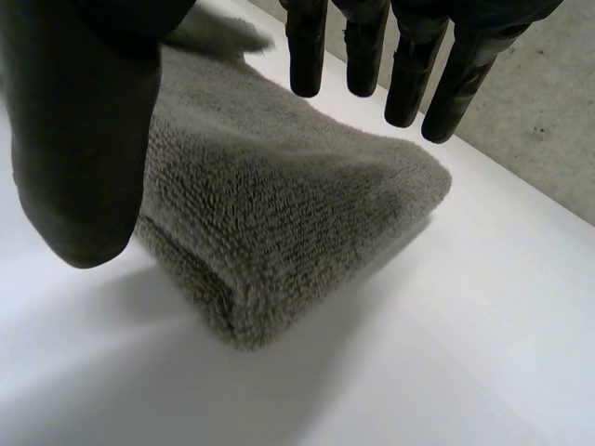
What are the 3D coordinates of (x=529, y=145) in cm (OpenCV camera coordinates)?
(38.5, -12.2, 59.4)

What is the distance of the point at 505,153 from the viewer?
616 mm

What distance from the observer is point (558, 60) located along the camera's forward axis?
547 mm

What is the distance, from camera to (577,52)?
20.97 inches

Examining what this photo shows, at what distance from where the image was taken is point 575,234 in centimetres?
50.5

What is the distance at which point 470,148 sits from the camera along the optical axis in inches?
24.43

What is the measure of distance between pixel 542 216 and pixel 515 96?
212 millimetres

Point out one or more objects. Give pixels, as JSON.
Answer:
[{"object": "rounded towel", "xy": [278, 203]}]

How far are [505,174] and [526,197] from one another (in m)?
0.062

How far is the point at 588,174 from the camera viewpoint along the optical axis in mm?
556

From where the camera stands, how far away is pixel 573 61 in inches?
21.18

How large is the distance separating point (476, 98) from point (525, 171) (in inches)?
5.87

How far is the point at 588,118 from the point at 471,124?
0.161m

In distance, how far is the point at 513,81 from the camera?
1.925 feet

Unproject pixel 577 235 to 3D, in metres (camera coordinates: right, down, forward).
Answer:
(0.396, 0.022, 0.506)
